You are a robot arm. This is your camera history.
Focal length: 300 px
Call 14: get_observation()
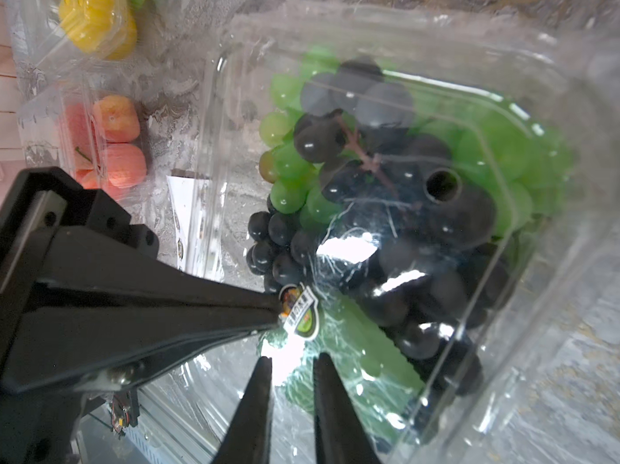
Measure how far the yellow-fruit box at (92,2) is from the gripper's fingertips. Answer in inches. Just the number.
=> 12.4
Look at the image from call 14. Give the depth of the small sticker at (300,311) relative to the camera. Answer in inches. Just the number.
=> 4.9
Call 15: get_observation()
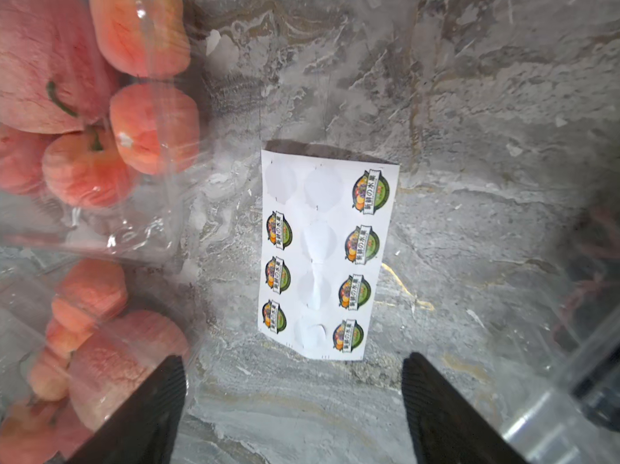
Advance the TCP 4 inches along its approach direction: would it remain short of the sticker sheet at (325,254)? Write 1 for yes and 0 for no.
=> 0
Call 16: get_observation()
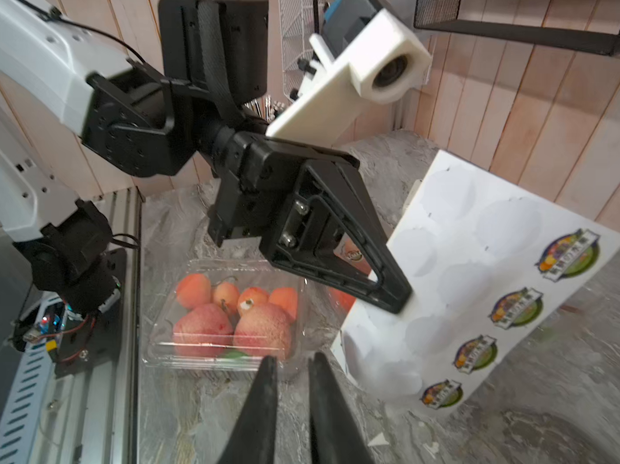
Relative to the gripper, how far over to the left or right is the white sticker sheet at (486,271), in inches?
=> right by 2.9
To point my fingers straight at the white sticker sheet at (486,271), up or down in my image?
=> up
